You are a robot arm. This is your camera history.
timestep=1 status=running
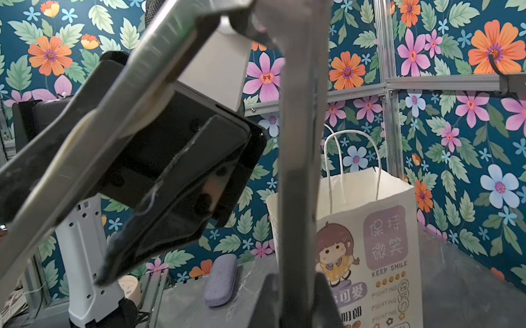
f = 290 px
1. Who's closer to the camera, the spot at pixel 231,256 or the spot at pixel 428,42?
spot at pixel 428,42
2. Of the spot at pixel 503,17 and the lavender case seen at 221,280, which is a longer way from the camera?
lavender case seen at 221,280
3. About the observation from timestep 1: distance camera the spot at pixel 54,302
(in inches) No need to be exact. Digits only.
33
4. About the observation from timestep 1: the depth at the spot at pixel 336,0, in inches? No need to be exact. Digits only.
31
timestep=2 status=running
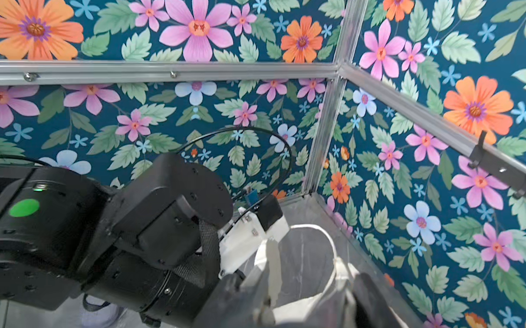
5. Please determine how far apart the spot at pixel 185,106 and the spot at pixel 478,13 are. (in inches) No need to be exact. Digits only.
23
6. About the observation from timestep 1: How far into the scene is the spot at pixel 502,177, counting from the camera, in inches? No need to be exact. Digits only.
23
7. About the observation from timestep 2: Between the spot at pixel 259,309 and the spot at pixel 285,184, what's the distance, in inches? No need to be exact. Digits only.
33
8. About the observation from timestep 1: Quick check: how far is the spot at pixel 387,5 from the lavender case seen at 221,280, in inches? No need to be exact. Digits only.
32
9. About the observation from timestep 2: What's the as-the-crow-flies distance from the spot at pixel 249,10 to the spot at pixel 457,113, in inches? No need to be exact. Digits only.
18
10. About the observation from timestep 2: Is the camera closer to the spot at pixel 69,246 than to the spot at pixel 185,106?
yes
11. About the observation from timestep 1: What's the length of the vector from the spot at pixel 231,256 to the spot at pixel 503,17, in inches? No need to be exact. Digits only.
31
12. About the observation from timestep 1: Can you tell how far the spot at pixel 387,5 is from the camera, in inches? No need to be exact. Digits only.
31
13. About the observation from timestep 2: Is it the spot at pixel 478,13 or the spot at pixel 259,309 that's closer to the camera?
spot at pixel 259,309
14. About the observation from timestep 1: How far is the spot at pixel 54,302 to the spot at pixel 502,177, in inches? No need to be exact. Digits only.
43
